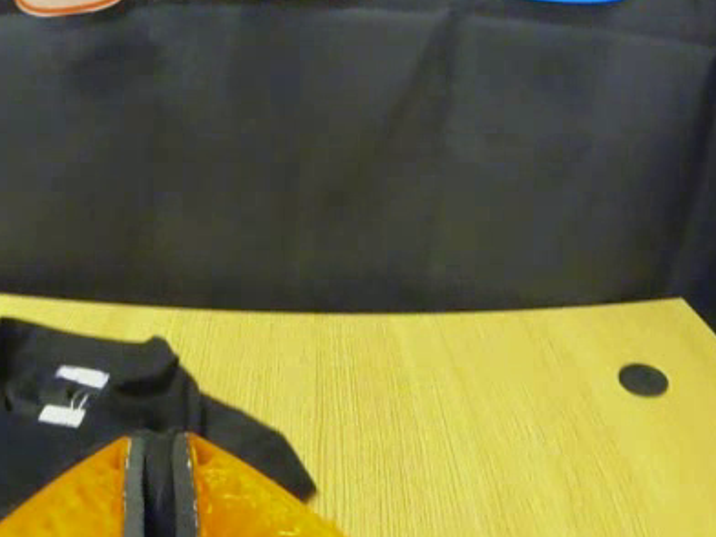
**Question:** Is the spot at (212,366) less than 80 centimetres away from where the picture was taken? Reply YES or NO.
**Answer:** YES

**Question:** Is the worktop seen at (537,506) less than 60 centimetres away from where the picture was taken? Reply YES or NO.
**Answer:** YES

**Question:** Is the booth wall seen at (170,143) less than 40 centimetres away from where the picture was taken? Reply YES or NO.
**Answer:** NO

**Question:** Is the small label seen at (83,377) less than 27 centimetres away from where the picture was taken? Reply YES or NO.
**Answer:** NO

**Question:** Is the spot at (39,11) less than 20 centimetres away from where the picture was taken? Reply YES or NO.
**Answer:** NO

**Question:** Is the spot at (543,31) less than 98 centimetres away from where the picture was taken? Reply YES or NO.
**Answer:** YES

